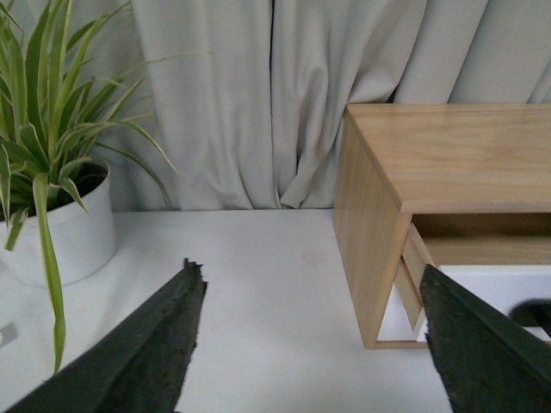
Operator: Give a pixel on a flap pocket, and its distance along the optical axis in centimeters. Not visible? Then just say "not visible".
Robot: not visible
Operator: Can the camera see the drawer right now?
Robot: yes
Operator: Taking depth into account, what's the distance between the spot at (506, 166) and the spot at (14, 231)? I need it in centimeters.
Robot: Straight line: 51.0 centimetres.
